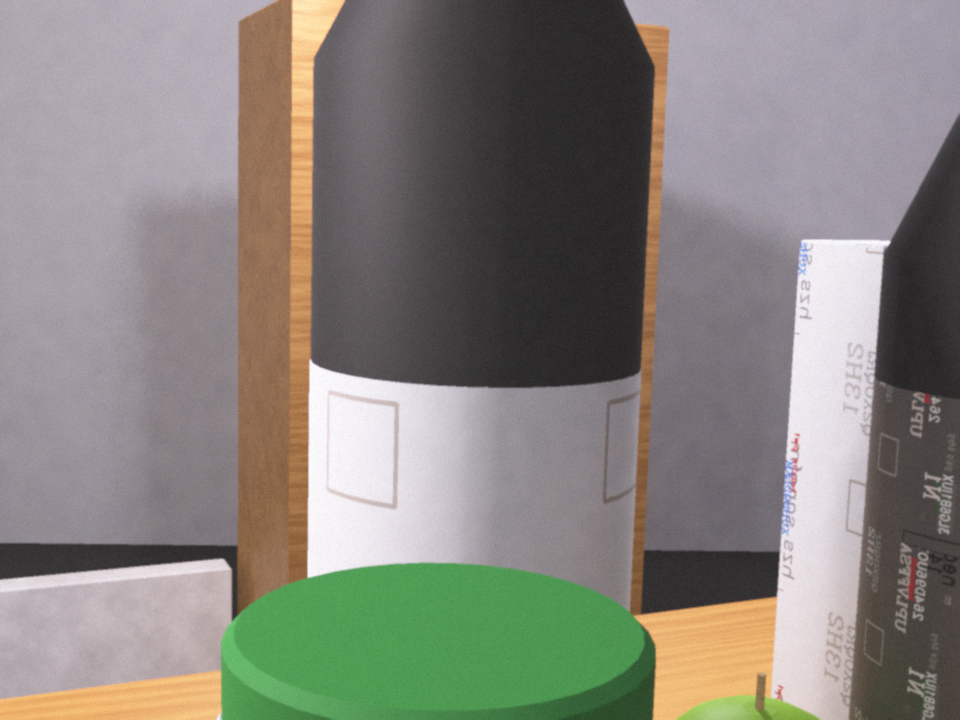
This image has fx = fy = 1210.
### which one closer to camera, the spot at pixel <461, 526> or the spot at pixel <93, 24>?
spot at pixel <461, 526>

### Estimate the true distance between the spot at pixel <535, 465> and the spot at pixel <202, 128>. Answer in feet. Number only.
9.7

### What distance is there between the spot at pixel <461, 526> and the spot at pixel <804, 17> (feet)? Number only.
10.2

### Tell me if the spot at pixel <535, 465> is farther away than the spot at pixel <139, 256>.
no

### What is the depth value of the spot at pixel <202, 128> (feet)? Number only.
10.1

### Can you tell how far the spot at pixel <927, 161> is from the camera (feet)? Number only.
10.5

